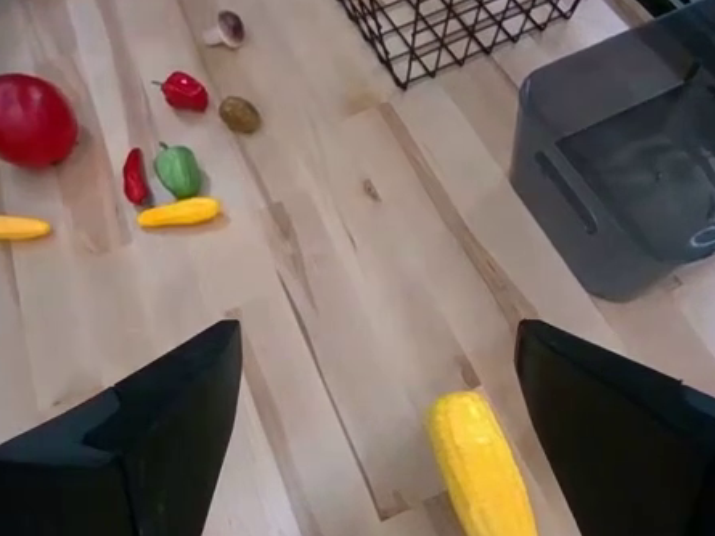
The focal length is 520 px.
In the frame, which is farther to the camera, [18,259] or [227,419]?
[18,259]

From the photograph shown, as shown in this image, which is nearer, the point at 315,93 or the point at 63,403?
the point at 63,403

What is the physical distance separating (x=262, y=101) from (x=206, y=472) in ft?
1.23

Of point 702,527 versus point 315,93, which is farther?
point 315,93

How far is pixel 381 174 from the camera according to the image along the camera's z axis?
38.3 cm

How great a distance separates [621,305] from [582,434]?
27.9cm

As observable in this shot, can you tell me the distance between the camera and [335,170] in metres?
0.39

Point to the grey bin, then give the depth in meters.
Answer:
[667, 151], 0.374 meters

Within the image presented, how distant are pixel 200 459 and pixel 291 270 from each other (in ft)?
0.91

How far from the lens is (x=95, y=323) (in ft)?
1.15

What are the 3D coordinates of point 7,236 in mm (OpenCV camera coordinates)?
(-255, -23, 372)

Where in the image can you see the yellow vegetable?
(479, 472)

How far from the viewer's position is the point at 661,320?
0.33 meters

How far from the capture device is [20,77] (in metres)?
0.37

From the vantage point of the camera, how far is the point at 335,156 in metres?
0.39

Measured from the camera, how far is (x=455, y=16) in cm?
43.8

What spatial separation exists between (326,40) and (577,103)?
0.21 m

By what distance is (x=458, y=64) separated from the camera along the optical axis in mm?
420

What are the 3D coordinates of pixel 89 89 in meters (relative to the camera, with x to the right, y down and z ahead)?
(-0.230, -0.153, 0.438)
